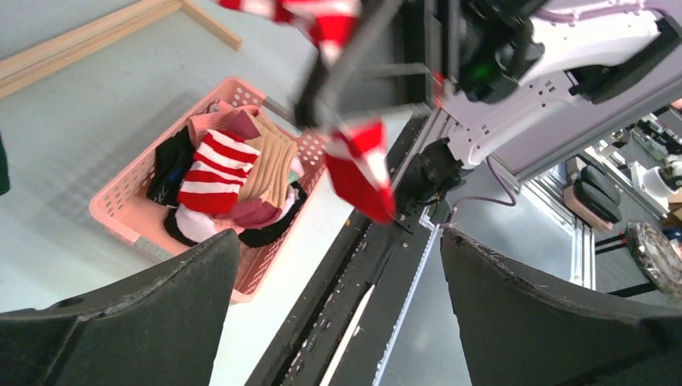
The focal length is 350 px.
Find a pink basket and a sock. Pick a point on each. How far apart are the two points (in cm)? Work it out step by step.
Pink basket: at (131, 216), depth ≈ 45.3 cm
Sock: at (226, 157), depth ≈ 47.1 cm
Difference in the image plane ≈ 14.5 cm
Depth difference = 47.1 - 45.3 = 1.8 cm
Total distance = √(difference in the image plane² + depth difference²) = √(14.5² + 1.8²) = 14.6 cm
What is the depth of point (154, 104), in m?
0.55
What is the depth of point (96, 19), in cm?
57.4
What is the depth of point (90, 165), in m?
0.47
